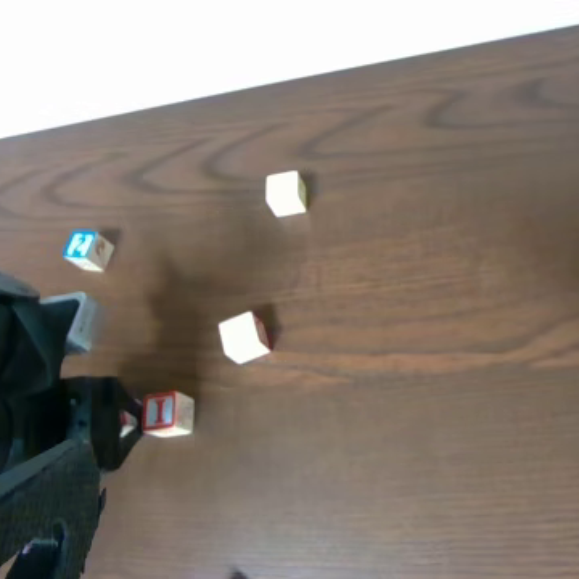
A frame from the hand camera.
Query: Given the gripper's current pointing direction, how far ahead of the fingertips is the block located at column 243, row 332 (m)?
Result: 0.307 m
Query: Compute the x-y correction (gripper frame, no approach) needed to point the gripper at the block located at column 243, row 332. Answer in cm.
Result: Left by 8.6 cm, down by 14.3 cm
